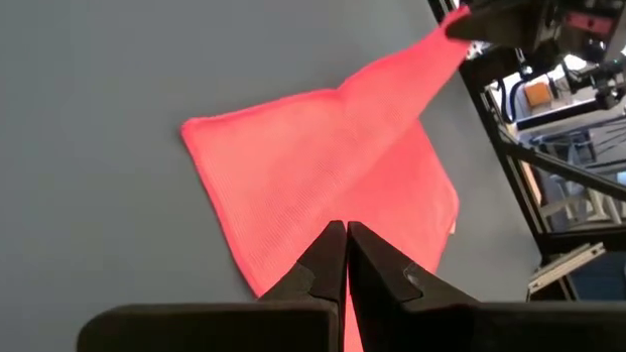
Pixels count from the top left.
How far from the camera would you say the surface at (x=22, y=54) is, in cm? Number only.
16.2
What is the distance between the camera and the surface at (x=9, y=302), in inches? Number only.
5.5
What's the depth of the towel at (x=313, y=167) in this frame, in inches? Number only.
11.0
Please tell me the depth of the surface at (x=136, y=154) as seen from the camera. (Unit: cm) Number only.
18.7
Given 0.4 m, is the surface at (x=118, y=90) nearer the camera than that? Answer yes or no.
Yes.
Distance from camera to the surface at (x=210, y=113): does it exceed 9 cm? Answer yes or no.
Yes.
